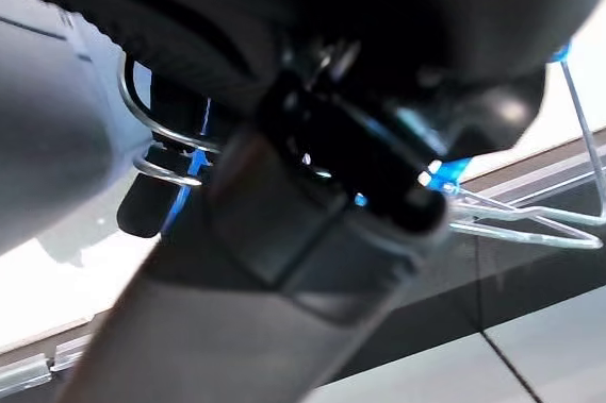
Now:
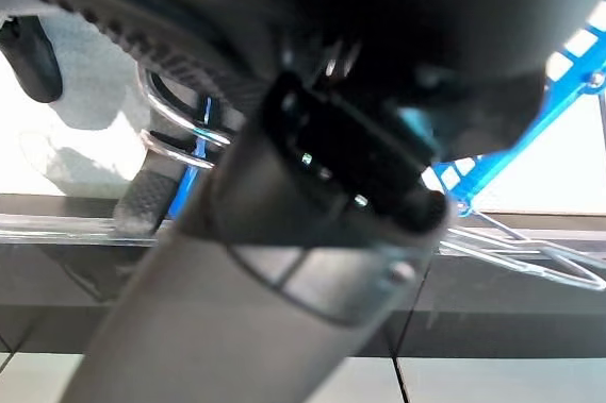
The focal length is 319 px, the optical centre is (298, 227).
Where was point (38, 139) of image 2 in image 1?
[112, 258]
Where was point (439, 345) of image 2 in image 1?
[518, 303]
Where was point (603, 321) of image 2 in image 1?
out of view
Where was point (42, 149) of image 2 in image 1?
[116, 265]
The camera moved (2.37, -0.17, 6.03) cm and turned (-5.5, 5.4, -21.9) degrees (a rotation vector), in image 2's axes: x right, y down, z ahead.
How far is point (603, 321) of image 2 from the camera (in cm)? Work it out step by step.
In image 1: out of view, so can't triangulate
Estimated depth ≈ 58.4 cm
